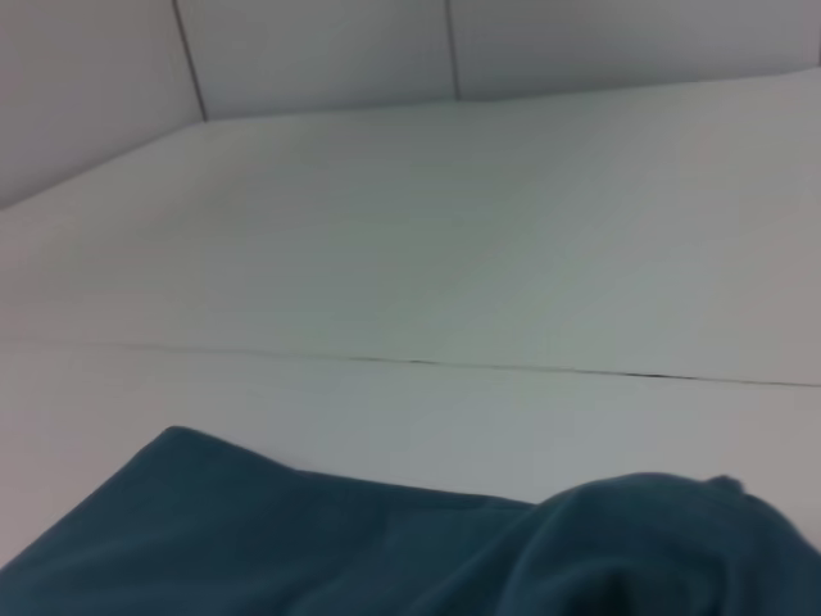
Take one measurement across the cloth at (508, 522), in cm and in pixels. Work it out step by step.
Actual span ≈ 27.0 cm
Edge pixels: (60, 522), (787, 522)
Apparent span = 787 - 60 = 727 px
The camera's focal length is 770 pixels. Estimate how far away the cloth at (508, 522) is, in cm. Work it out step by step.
Distance from the camera = focal length × actual span / apparent span = 770 × 27.0 / 727 = 28.6 cm
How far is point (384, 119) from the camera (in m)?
0.906
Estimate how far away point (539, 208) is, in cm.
55.6
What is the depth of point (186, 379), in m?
0.416
